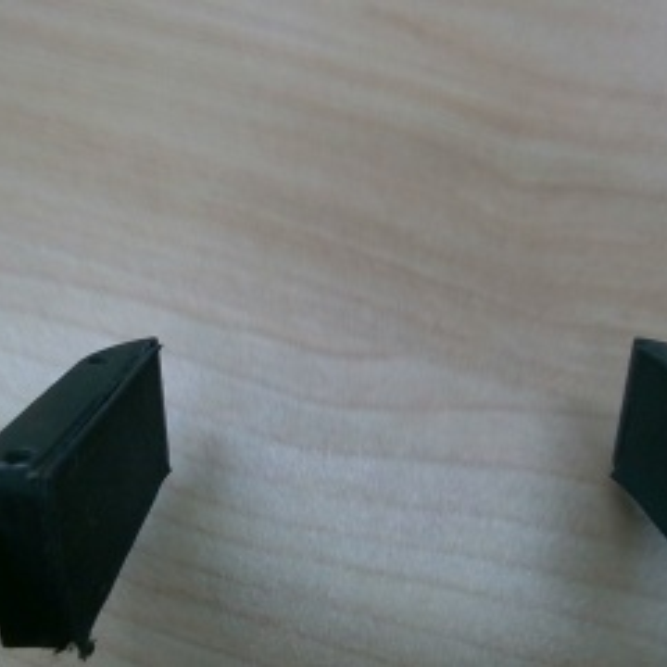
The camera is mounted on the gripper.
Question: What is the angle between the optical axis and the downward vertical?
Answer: 23 degrees

